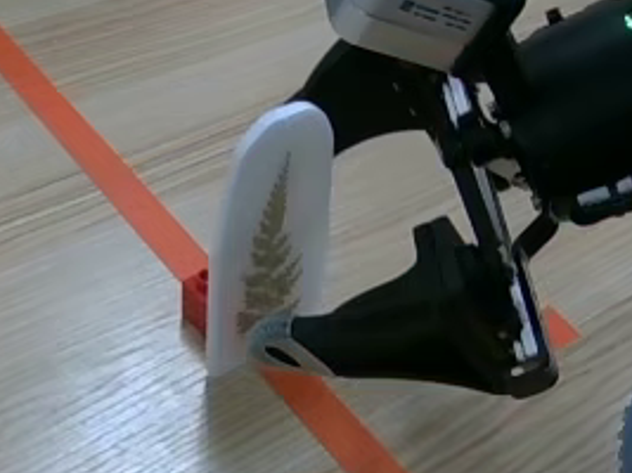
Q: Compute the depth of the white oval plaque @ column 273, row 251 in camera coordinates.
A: 13.0 inches
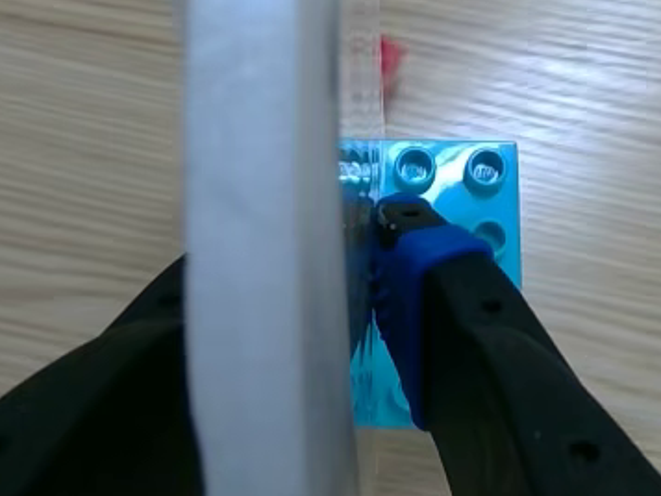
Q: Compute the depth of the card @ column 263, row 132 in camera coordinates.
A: 2.3 inches
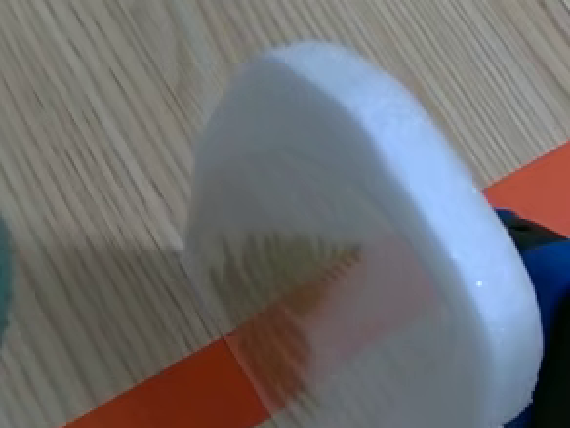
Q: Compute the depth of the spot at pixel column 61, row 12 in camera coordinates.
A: 7.5 inches
